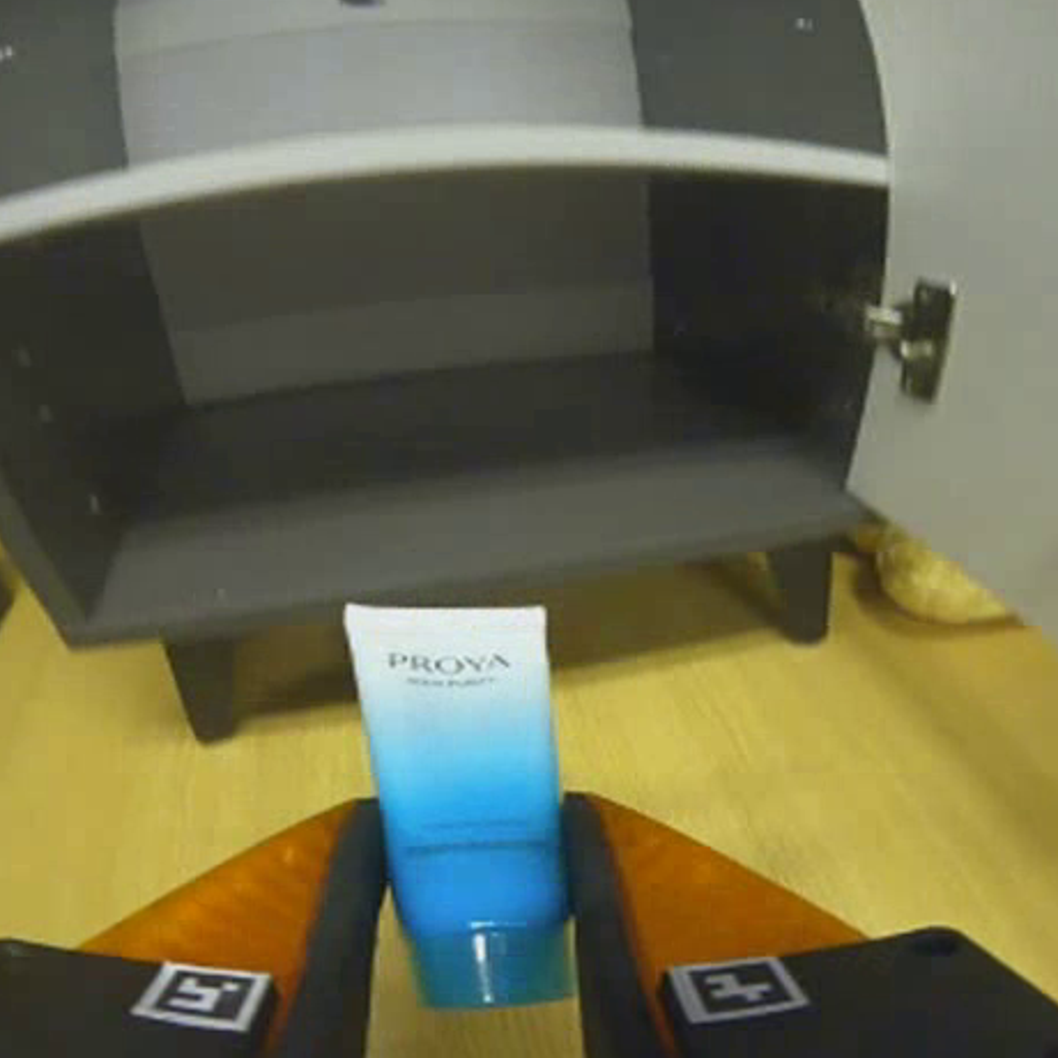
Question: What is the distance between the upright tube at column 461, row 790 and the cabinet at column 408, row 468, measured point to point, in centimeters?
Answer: Roughly 38.2 centimeters.

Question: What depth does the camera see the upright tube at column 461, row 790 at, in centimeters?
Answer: I'd say 14.2 centimeters.

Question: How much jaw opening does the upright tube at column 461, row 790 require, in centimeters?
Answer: Close to 3.6 centimeters.

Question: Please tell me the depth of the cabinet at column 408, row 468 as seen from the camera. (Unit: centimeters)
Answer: It's 50.0 centimeters away.

